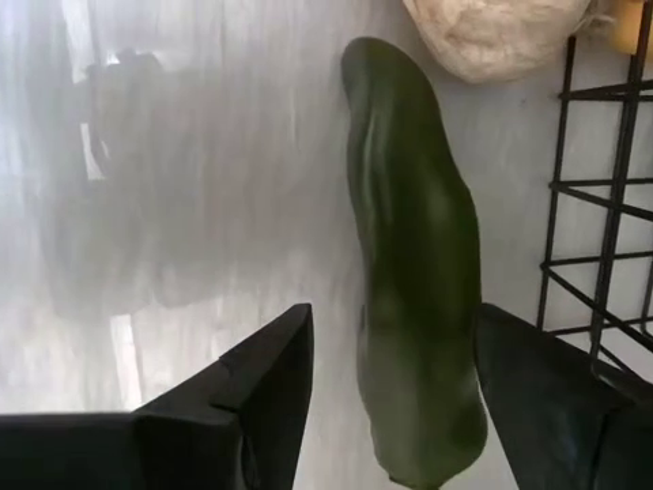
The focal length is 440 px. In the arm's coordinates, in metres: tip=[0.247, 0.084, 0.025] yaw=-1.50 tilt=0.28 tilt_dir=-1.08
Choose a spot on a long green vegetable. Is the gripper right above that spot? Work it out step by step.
Long green vegetable: pixel (415, 334)
Going straight down, the gripper lands at: (392, 325)
Error right in the image ≈ 0.006 m
Error up in the image ≈ -0.001 m
Image right, in the arm's axes = (cos(yaw), sin(yaw)) = (cos(-1.50), sin(-1.50)) = (0.071, -0.997)
Image up, in the arm's axes = (-sin(yaw), cos(yaw)) = (0.997, 0.071)
Move = error right × image right + error up × image up = 0.006 × (0.071, -0.997) + (-0.001) × (0.997, 0.071) = (-0.001, -0.006) m
New position = tip + move = (0.247, 0.084) + (-0.001, -0.006) = (0.246, 0.078) m
Distance to move = √((-0.001)² + (-0.006)²) = 0.006 m
Lined up (within 0.02 m)? 0.006 < 0.02, so yes
